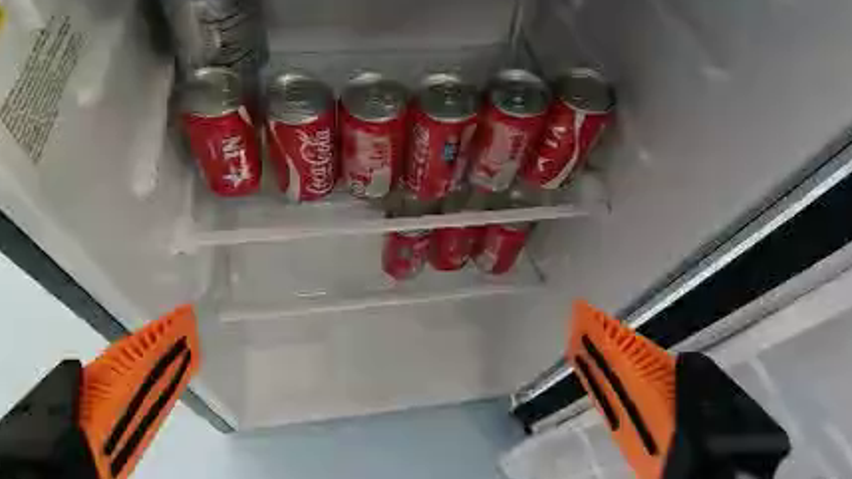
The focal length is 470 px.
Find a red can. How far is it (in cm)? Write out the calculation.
Pixel: (217, 122)
Endpoints: (200, 68), (241, 195)
Apparent size = √((241 - 200)² + (195 - 68)²) = 133 px
True size ≈ 10.7 cm
Distance = focal length × true size / apparent size = 470 × 10.7 / 133 = 37.8 cm
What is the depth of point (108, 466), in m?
0.124
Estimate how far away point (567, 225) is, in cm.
51.6
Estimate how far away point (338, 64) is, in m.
0.578
